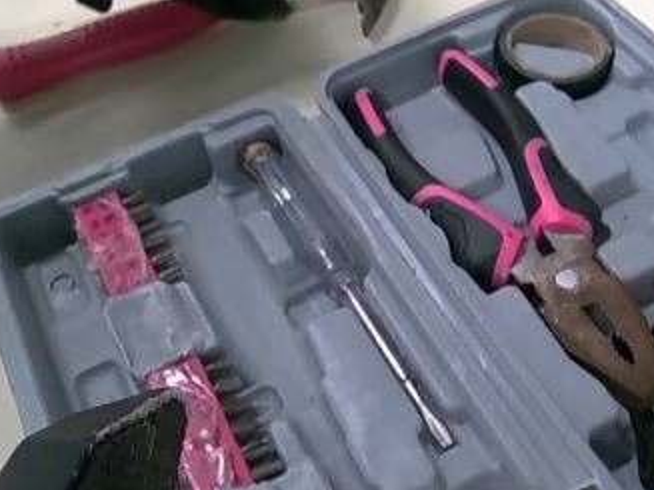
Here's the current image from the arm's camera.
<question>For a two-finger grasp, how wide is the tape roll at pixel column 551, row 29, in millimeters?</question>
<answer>45 millimeters or so.</answer>
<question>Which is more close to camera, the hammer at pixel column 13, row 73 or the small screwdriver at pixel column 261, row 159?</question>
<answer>The small screwdriver is in front.</answer>
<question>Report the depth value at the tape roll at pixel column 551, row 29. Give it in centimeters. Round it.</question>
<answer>The tape roll at pixel column 551, row 29 sits about 30 centimeters away.</answer>
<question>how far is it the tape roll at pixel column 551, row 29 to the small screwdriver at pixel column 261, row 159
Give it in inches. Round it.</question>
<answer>Looks like 5 inches.</answer>
